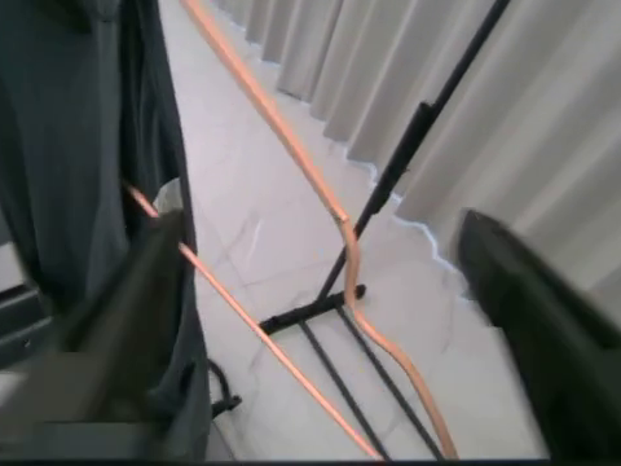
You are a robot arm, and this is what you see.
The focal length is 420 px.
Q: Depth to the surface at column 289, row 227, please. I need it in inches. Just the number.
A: 59.8
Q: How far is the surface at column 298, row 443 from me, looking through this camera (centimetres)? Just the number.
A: 104.1
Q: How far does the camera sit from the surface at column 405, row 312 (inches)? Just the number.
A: 56.0
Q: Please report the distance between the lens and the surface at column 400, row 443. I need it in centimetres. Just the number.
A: 111.9
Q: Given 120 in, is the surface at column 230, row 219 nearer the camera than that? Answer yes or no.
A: yes
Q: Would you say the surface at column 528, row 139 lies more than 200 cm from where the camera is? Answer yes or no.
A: no
